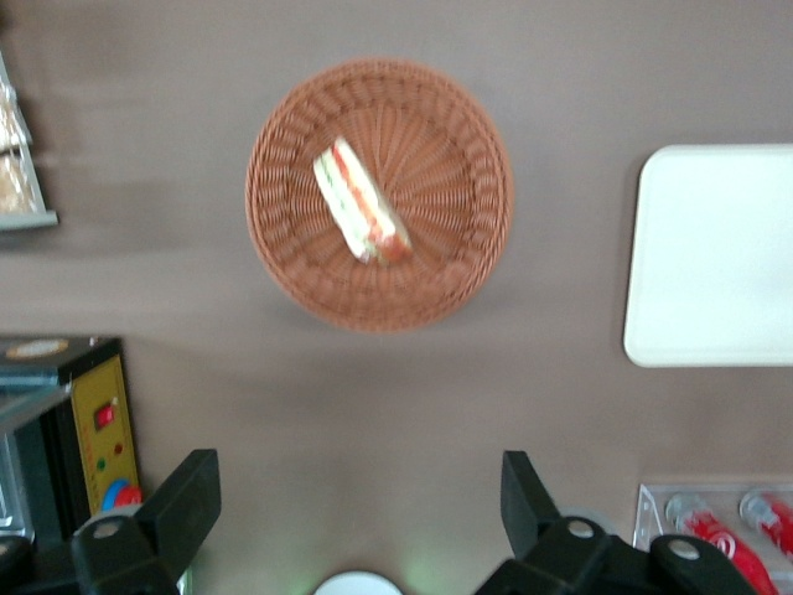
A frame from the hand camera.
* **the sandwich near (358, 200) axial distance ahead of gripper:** 37.3 centimeters
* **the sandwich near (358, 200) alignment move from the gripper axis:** left 3.0 centimeters; up 10.3 centimeters
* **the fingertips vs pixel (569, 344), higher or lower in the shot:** lower
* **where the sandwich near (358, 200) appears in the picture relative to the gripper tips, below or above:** above
